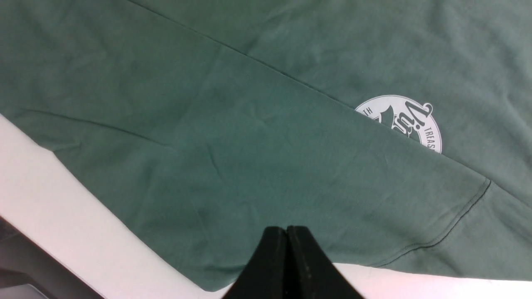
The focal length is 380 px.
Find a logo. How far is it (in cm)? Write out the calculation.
Location: (405, 115)
Opposite edges: (398, 131), (414, 100)
Size in pixels = sqrt((414 - 398)^2 + (131 - 100)^2) = 35 px
Physical size ≈ 3.1 cm
Depth = focal length * physical size / size in pixels = 380 * 3.1 / 35 = 33.7 cm
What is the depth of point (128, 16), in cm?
34.3
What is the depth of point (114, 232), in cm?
32.7
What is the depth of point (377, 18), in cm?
33.9
